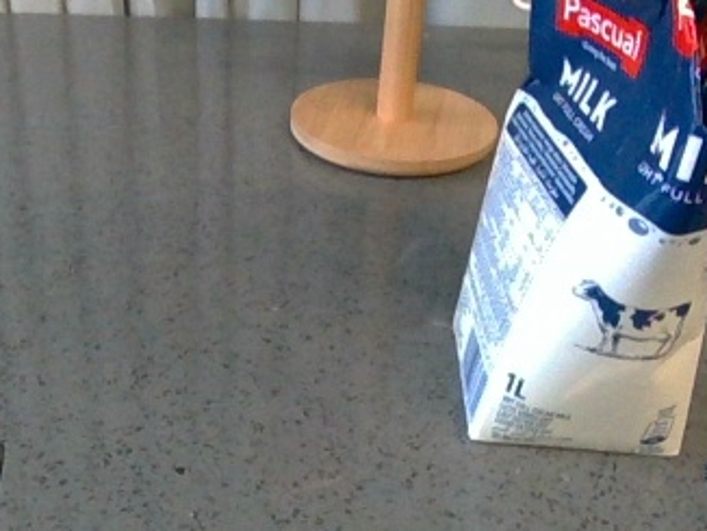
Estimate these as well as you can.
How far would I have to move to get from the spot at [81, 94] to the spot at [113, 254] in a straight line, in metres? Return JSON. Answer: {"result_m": 0.209}
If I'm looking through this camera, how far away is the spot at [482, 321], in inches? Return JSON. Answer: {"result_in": 12.9}
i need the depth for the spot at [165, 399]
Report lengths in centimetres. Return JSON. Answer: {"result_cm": 32.2}
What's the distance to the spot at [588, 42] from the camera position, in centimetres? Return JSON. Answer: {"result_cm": 26.9}
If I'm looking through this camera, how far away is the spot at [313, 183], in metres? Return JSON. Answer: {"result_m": 0.482}
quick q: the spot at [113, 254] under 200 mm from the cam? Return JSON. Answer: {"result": false}
